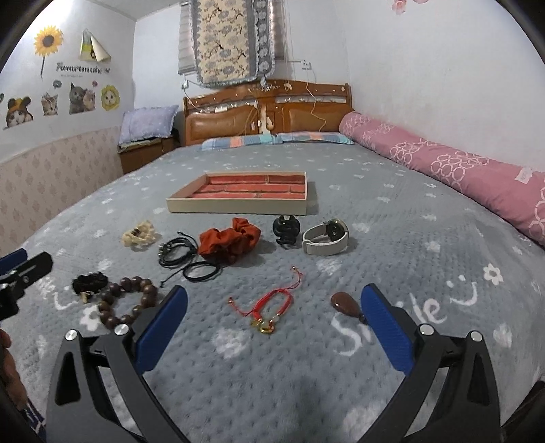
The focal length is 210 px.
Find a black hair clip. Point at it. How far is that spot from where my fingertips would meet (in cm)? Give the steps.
Where the fingertips would meet: pixel (275, 281), depth ≈ 12.9 cm
Black hair clip: pixel (286, 229), depth ≈ 32.7 cm
Ahead = object depth - fingertip depth = 32.7 - 12.9 = 19.8 cm
Right of the fingertips ≈ 1.9 cm
Down from the fingertips ≈ -2.7 cm
Distance = √(ahead² + right² + down²) = √(19.8² + 1.9² + (-2.7)²) = 20.1 cm
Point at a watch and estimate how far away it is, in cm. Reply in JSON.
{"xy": [325, 236], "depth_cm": 35.4}
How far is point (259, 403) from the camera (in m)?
0.120
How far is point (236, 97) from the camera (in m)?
1.895
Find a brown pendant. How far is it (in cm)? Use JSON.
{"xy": [344, 305], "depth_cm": 20.3}
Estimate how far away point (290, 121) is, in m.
1.901
